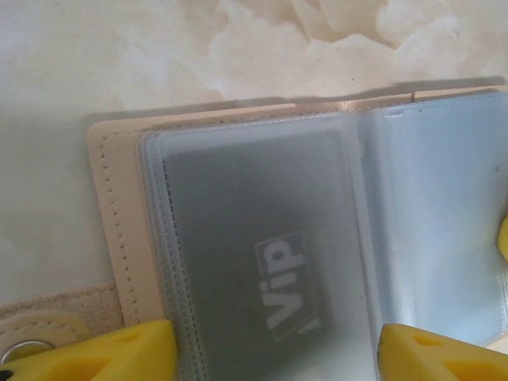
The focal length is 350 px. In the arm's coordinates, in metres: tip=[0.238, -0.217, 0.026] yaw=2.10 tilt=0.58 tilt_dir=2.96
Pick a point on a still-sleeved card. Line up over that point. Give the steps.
Still-sleeved card: at (254, 263)
Where the gripper would land: (268, 331)
Error right in the picture ~ -0.005 m
Error up in the picture ~ 0.020 m
Picture right, in the arm's axes = (cos(yaw), sin(yaw)) = (cos(2.10), sin(2.10)) = (-0.505, 0.863)
Picture up, in the arm's axes = (-sin(yaw), cos(yaw)) = (-0.863, -0.505)
Move = error right * picture right + error up * picture up = -0.005 * (-0.505, 0.863) + 0.020 * (-0.863, -0.505) = (-0.015, -0.014) m
Target = tip + move = (0.238, -0.217) + (-0.015, -0.014) = (0.223, -0.231) m
Length of the move = sqrt((-0.015)**2 + (-0.014)**2) = 0.021 m
Lined up to begin with (within 0.02 m)? 0.021 >= 0.02, so no
